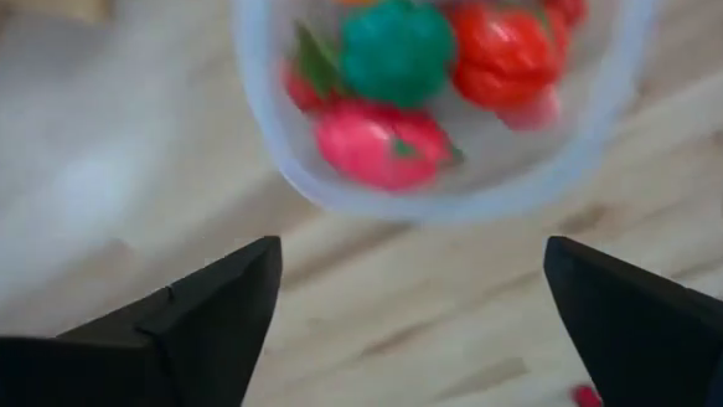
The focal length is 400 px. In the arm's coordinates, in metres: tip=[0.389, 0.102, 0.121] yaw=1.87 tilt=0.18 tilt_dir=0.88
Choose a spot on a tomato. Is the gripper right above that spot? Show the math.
Tomato: pixel (385, 145)
Where the gripper would land: (391, 142)
Error right in the picture ~ -0.003 m
Error up in the picture ~ -0.002 m
Picture right, in the arm's axes = (cos(yaw), sin(yaw)) = (cos(1.87), sin(1.87)) = (-0.295, 0.956)
Picture up, in the arm's axes = (-sin(yaw), cos(yaw)) = (-0.956, -0.295)
Move = error right * picture right + error up * picture up = -0.003 * (-0.295, 0.956) + (-0.002) * (-0.956, -0.295) = (0.003, -0.002) m
Goal = tip + move = (0.389, 0.102) + (0.003, -0.002) = (0.392, 0.100) m
Distance to move = sqrt(0.003**2 + (-0.002)**2) = 0.004 m
Lined up (within 0.02 m)? 0.004 < 0.02, so yes
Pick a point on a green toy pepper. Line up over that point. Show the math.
Green toy pepper: pixel (398, 36)
Where the gripper would land: (391, 142)
Error right in the picture ~ 0.003 m
Error up in the picture ~ 0.046 m
Picture right, in the arm's axes = (cos(yaw), sin(yaw)) = (cos(1.87), sin(1.87)) = (-0.295, 0.956)
Picture up, in the arm's axes = (-sin(yaw), cos(yaw)) = (-0.956, -0.295)
Move = error right * picture right + error up * picture up = 0.003 * (-0.295, 0.956) + 0.046 * (-0.956, -0.295) = (-0.045, -0.011) m
Goal = tip + move = (0.389, 0.102) + (-0.045, -0.011) = (0.344, 0.091) m
Distance to move = sqrt((-0.045)**2 + (-0.011)**2) = 0.046 m
Lined up before moving (within 0.02 m)? 0.046 >= 0.02, so no
